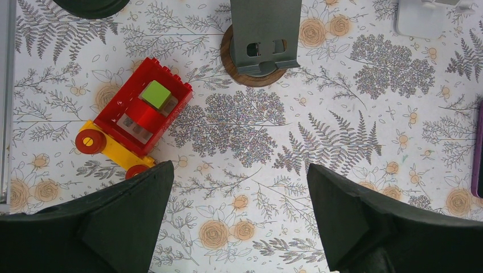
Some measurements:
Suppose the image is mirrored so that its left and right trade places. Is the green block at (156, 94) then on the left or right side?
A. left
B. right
B. right
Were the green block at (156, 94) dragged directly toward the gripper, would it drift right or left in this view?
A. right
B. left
A. right
